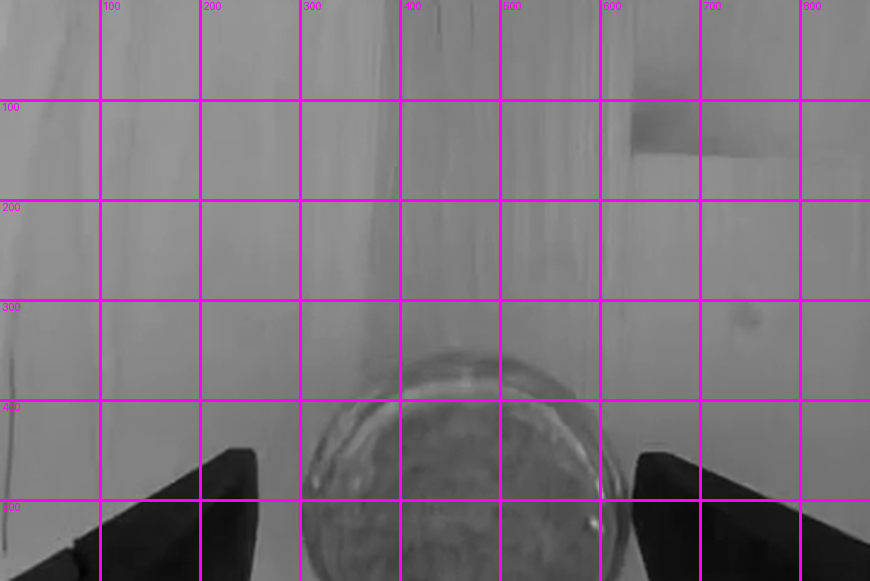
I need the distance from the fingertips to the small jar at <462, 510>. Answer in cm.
2.0

